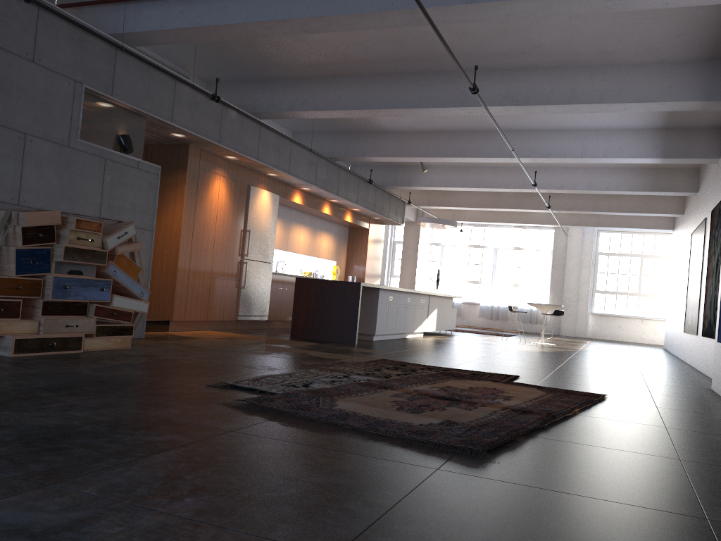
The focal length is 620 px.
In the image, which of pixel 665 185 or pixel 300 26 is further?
pixel 665 185

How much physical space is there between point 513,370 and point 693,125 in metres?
5.49

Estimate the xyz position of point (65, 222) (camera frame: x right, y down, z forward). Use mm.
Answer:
(-2951, -567, 5715)

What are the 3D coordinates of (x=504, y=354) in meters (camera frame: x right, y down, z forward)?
(1.93, 1.16, 10.25)

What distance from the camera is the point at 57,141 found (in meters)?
6.35

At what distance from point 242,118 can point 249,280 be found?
2741 mm

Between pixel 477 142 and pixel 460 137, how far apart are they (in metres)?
0.35

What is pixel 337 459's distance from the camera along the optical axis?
2.85 meters

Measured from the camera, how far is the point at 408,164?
1485 centimetres

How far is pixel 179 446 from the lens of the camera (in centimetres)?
283

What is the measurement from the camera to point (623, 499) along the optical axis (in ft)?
8.58

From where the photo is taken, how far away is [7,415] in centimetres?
312

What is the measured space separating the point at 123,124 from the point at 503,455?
20.2 ft

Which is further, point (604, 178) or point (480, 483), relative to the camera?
point (604, 178)

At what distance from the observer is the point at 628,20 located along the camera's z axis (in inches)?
265

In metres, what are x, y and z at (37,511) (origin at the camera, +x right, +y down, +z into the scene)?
(-1.09, 0.71, 1.94)

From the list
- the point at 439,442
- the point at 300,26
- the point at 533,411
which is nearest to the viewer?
the point at 439,442

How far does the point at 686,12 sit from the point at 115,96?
20.4 feet

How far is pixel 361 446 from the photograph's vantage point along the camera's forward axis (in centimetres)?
314

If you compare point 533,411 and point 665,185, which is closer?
point 533,411

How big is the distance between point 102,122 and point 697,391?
7.44 meters

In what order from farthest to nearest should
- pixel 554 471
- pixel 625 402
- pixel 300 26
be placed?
pixel 300 26
pixel 625 402
pixel 554 471

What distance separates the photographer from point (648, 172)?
1313 cm
